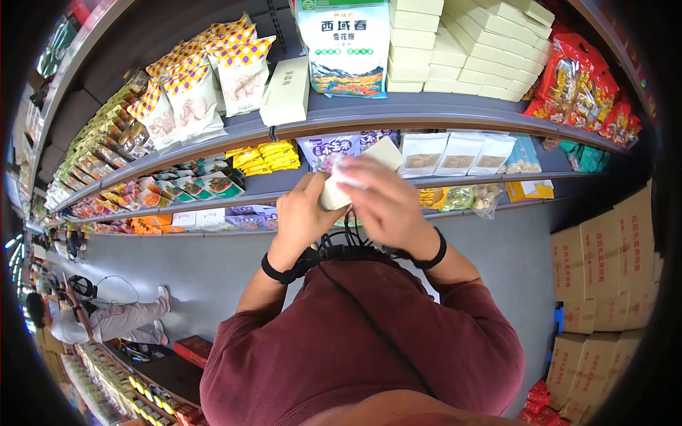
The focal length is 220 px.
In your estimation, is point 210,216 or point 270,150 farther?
point 210,216

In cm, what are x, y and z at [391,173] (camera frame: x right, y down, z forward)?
(6.4, -3.5, 24.9)

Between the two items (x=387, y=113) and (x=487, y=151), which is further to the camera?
(x=487, y=151)

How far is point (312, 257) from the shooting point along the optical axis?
40.0 centimetres

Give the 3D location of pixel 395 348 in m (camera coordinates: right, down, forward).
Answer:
(0.062, 0.151, 0.184)

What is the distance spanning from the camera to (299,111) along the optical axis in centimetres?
42.4

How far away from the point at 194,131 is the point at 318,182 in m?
0.400

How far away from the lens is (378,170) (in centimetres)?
24.7

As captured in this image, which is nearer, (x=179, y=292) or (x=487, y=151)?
(x=487, y=151)

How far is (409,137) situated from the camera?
723mm

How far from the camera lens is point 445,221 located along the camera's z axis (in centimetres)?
123.6

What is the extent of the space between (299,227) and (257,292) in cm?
15.3

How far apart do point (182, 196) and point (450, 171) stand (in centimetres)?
131.7

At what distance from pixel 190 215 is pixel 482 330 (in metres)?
1.562

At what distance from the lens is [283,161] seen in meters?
0.893

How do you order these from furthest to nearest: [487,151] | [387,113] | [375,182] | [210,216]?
[210,216]
[487,151]
[387,113]
[375,182]

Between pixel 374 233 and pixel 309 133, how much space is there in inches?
13.46

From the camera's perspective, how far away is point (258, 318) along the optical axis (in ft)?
1.041

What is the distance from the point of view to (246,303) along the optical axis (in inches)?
14.11

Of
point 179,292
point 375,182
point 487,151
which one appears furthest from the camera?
point 179,292

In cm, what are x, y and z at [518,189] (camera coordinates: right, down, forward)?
(155.0, -12.2, 138.1)

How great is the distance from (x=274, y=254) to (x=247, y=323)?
0.131m

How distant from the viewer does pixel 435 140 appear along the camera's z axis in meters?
0.728
